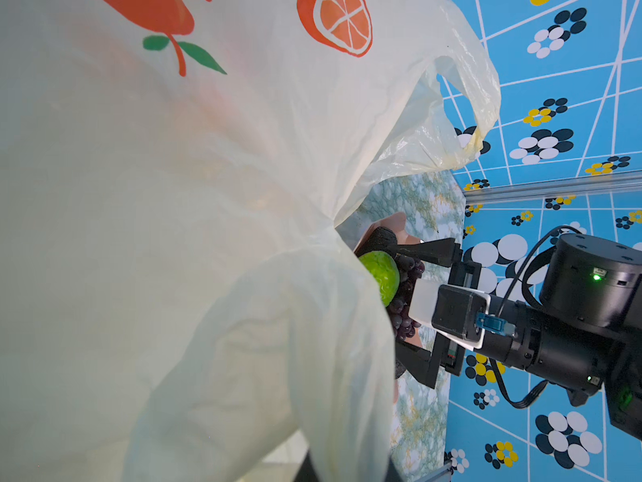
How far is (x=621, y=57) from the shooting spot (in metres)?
0.398

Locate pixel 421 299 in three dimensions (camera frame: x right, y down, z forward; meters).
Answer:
(0.079, 0.042, 0.206)

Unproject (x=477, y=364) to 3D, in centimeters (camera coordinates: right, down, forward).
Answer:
(43.5, 31.8, 73.1)

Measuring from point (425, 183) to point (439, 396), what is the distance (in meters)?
0.492

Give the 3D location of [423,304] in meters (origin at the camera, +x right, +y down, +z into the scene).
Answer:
(0.080, 0.045, 0.205)

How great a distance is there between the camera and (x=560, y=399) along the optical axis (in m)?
0.600

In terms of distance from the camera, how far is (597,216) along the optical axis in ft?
2.093

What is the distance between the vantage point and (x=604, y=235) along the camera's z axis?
62.0 cm

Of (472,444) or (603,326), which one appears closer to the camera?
(603,326)

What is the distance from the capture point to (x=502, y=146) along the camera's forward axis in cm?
65.2

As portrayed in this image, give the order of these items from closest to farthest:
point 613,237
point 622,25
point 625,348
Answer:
1. point 625,348
2. point 622,25
3. point 613,237

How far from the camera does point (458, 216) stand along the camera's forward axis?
2.568ft

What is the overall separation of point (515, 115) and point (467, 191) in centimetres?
31.4

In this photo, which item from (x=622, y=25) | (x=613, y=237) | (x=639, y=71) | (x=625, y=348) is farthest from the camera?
(x=613, y=237)

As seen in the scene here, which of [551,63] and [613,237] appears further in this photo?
[613,237]

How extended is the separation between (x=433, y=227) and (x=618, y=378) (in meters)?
0.478

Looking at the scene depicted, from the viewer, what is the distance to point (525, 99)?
522 millimetres

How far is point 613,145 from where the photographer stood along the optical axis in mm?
547

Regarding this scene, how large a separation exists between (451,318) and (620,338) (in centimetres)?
14.0

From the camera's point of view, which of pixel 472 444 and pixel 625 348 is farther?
pixel 472 444

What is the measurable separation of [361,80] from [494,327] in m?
0.175

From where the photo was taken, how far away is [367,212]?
1.490 ft

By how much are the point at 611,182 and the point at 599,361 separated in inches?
27.72
